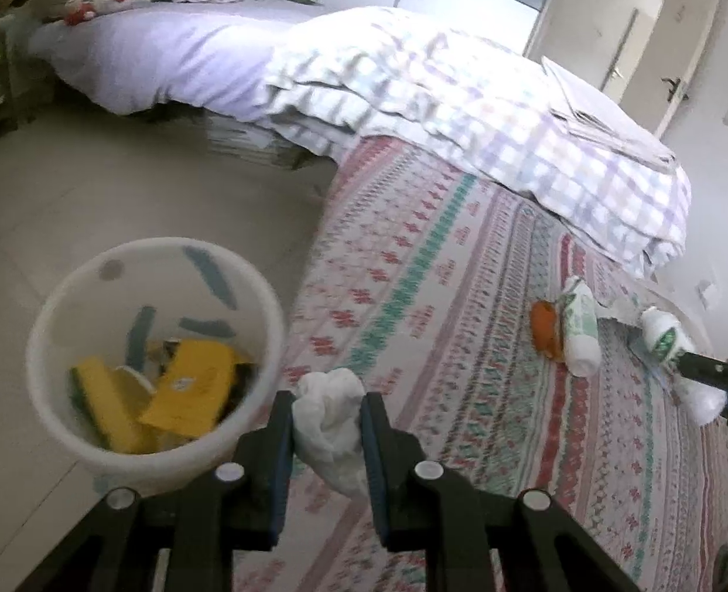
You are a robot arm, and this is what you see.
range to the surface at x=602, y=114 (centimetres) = 40.4
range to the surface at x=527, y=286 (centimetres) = 35.4
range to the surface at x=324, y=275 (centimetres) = 27.5
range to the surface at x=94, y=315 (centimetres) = 23.8
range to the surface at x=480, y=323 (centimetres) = 29.4
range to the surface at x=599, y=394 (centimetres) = 28.6
